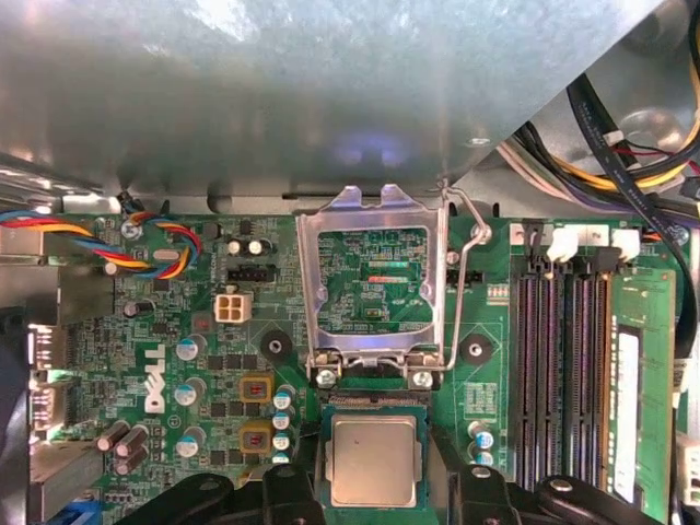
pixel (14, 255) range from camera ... 13.8 cm.
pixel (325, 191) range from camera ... 16.5 cm.
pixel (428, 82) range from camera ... 6.4 cm.
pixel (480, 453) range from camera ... 15.6 cm.
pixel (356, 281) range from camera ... 16.4 cm.
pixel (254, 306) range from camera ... 16.4 cm.
